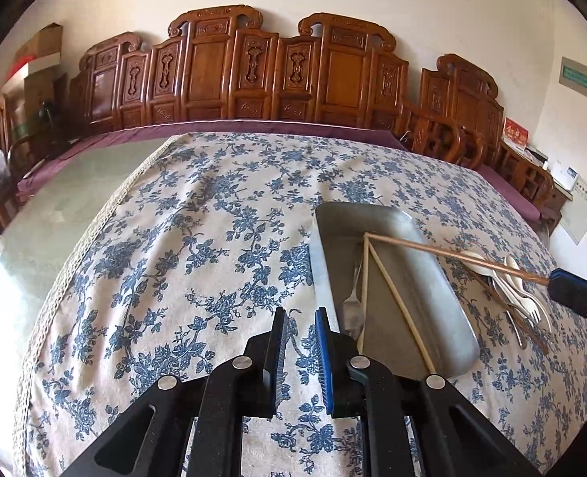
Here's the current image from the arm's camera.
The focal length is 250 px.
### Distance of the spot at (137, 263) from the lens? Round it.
I'd estimate 25 centimeters.

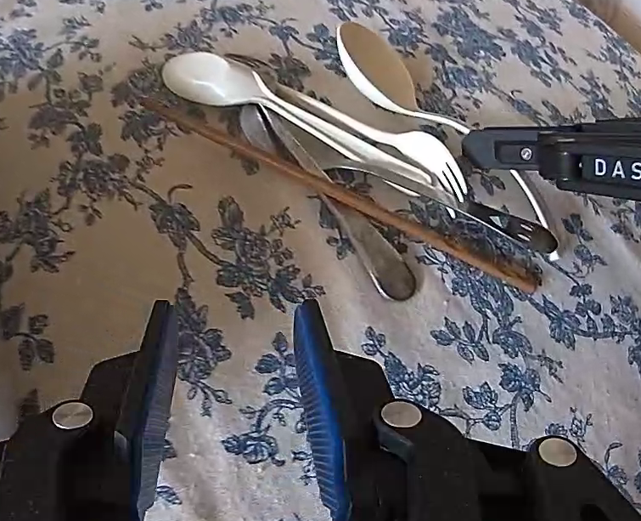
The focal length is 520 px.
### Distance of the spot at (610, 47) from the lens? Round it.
I'd estimate 40 centimeters.

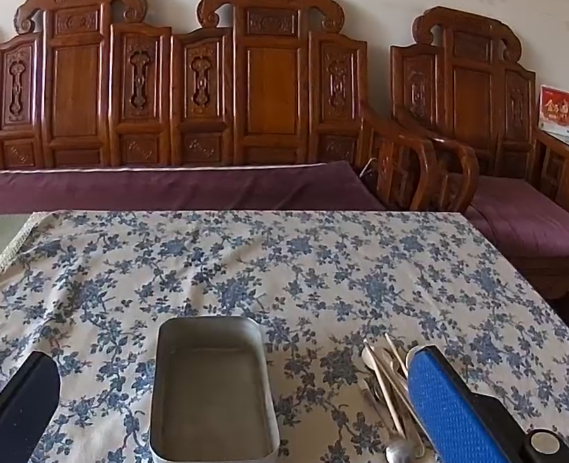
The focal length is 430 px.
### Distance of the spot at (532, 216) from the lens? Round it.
I'd estimate 125 centimeters.

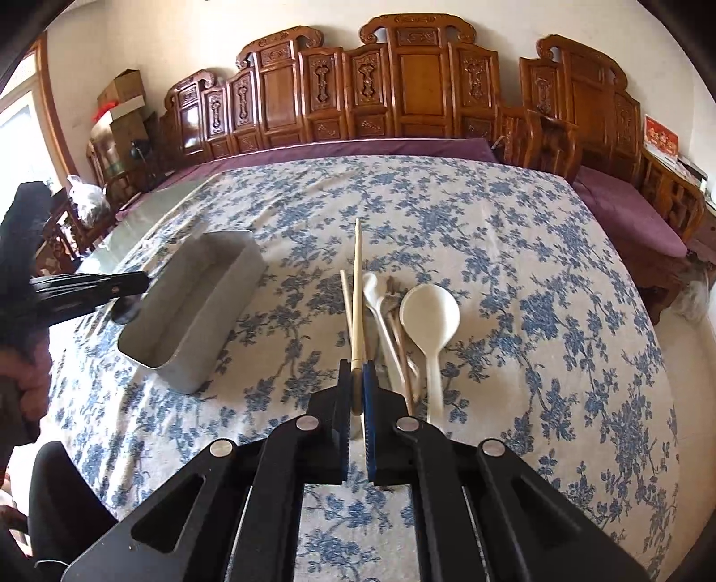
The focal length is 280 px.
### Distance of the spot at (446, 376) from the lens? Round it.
I'd estimate 22 centimeters.

